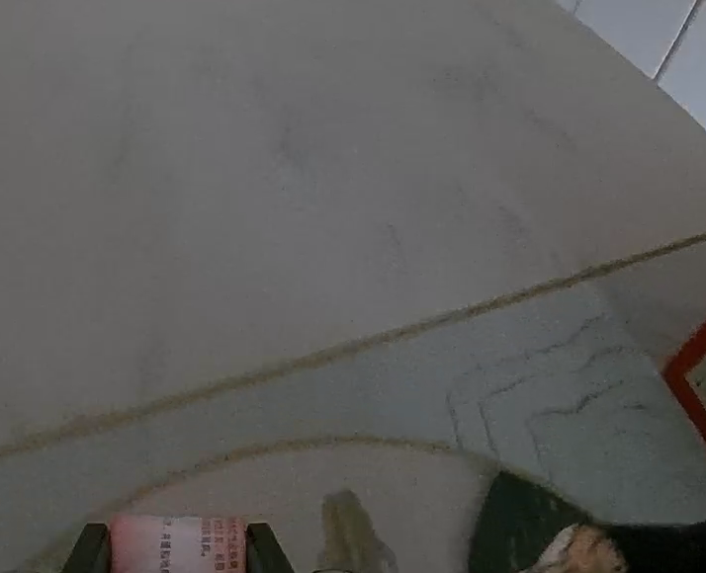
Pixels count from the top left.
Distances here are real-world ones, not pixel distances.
The distance of pixel (493, 492) from pixel (272, 18) is about 257 millimeters.
The distance from pixel (509, 50) to pixel (529, 42) is 33 millimeters.
Pixel (636, 78) lies at roughly 490 millimeters from the camera.
The distance between the lens and pixel (575, 285) is 293 millimeters.
Looking at pixel (493, 492) and pixel (13, 489), the camera sits closer to pixel (13, 489).
The camera depth at pixel (509, 50) is 433 millimeters.
In the comparison between pixel (272, 18) and pixel (529, 42), the closer to the camera is pixel (272, 18).
Going straight from pixel (575, 285) to pixel (13, 489) covers 223 millimeters.
